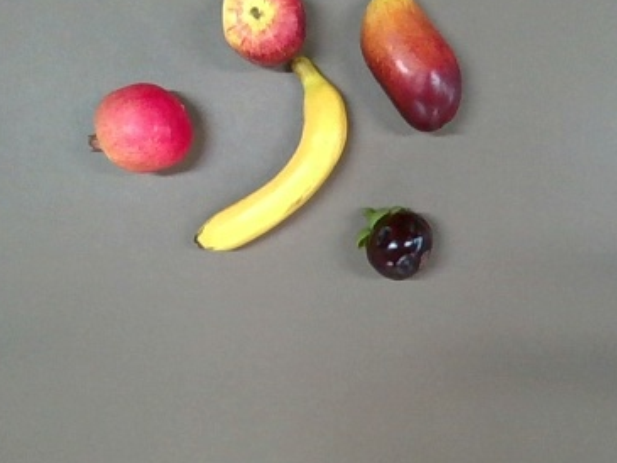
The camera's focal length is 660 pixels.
To bring the dark maroon round fruit seen at (396, 244) to the yellow banana, should the robot move it toward the left or the right side of the image?
A. right B. left
B. left
The red apple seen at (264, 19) doesn't move. Which way, right or left, does the dark maroon round fruit seen at (396, 244) need to travel in the image to reach it?
A. right B. left
B. left
Vertically in the image, from the yellow banana to the red apple: up or down?
A. up B. down
A. up
